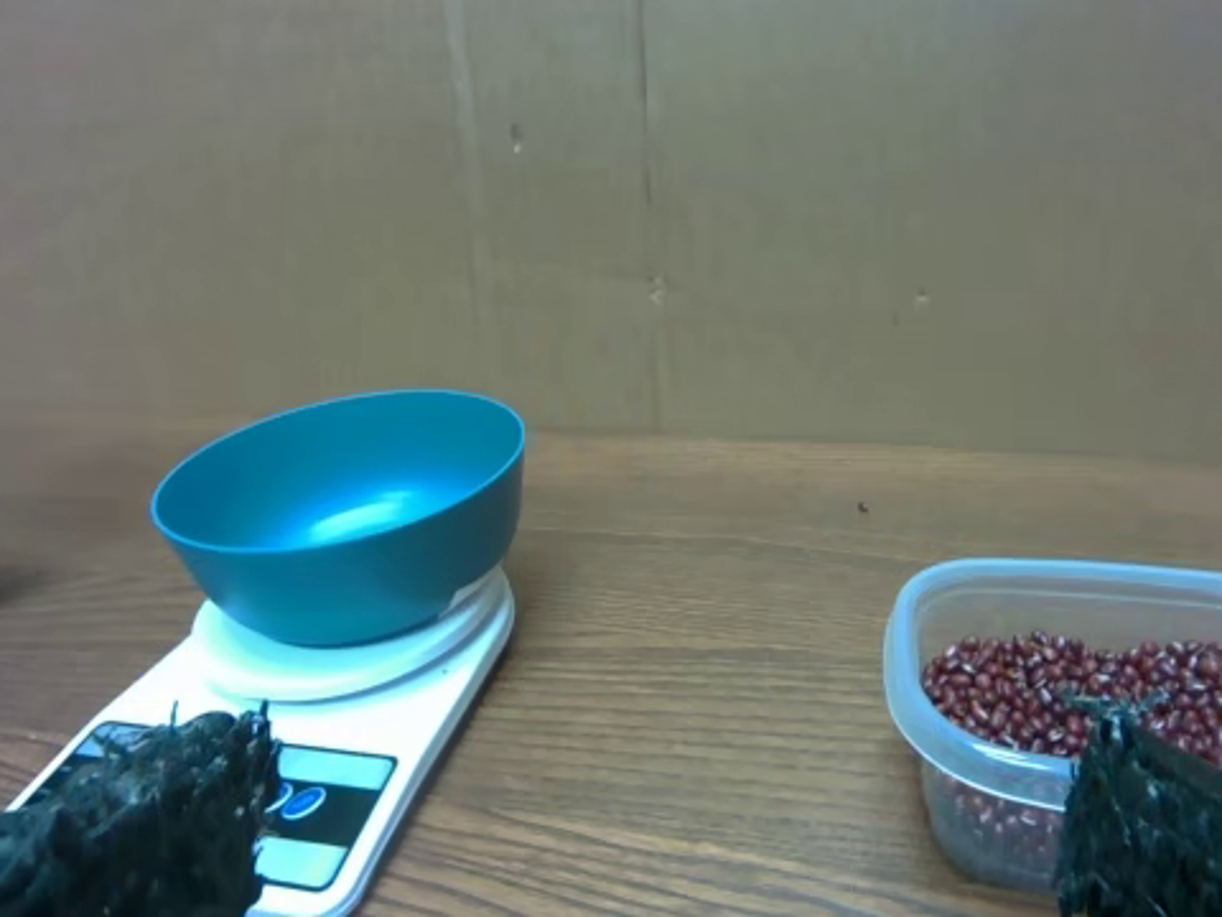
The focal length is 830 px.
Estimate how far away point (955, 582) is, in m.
0.33
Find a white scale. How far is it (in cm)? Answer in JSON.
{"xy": [367, 701], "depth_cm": 35.0}
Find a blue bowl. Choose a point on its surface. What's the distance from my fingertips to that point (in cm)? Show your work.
Where the fingertips would meet: at (679, 758), depth: about 9.5 cm
Blue bowl: at (339, 513), depth: about 45.2 cm
Forward = object depth - fingertip depth = 45.2 - 9.5 = 35.7 cm
Right of the fingertips: about -18.7 cm
Down from the fingertips: about -0.3 cm
Total distance = sqrt(forward^2 + right^2 + down^2) = sqrt(35.7^2 + (-18.7)^2 + (-0.3)^2) = 40.3 cm
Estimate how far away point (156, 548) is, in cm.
52.7
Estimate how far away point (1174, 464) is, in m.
0.56
